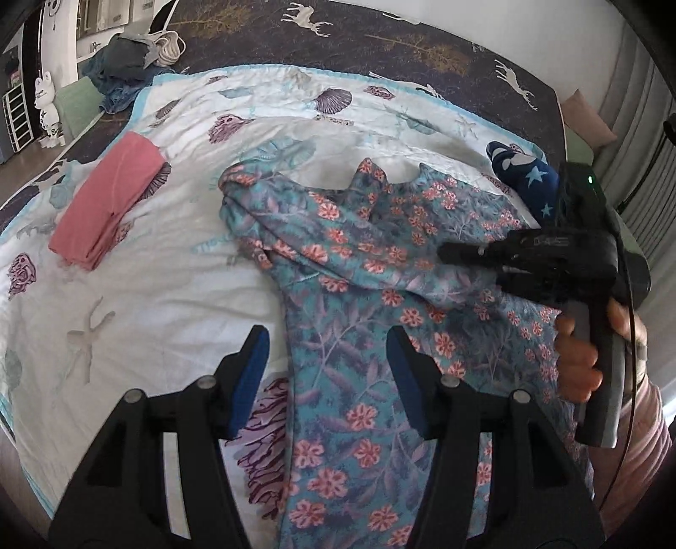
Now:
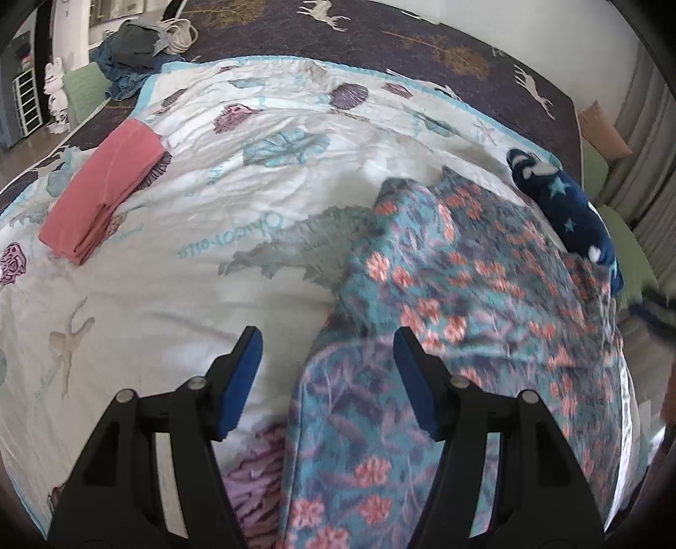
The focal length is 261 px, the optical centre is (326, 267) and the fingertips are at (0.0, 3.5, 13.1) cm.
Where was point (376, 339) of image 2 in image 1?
[359, 305]
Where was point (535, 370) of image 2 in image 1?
[508, 336]
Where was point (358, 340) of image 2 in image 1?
[344, 304]
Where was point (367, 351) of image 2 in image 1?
[353, 315]
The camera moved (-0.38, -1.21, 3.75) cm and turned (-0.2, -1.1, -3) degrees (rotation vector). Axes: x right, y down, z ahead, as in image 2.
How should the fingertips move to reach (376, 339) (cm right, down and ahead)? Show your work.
Same point in image 1: (359, 305)
Lens distortion: small
Corrected for the turn = (359, 305) rotated by (0.2, 1.1, 3) degrees = (362, 306)
Disparity in y = 306 - 339 = -33 px
Pixels from centre = 306 - 267 = 39 px
Depth = (focal length * move down - pixels from centre * move ahead) / disparity = (261 * (-1.21) - 39 * 3.75) / (-33) = (-315.81 - 146.25) / (-33) = -462.06 / (-33) = 14.0 cm
Right of the camera: about 2.8 cm
Down from the camera: about 4.0 cm
From the fingertips = (right, down, depth) - fingertips = (2.8, 4.0, 14.0) - (0.0, 3.5, 13.1) = (2.8, 0.5, 0.9) cm
Is that point where the fingertips would close? maybe
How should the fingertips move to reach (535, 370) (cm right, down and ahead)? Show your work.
Same point in image 1: (508, 336)
Lens distortion: too large to triangulate
Depth by eye: about 14.6 cm
Right of the camera: about 16.7 cm
Down from the camera: about 8.3 cm
From the fingertips = (right, down, depth) - fingertips = (16.7, 8.3, 14.6) - (0.0, 3.5, 13.1) = (16.7, 4.8, 1.5) cm
Is that point where the fingertips would close? no
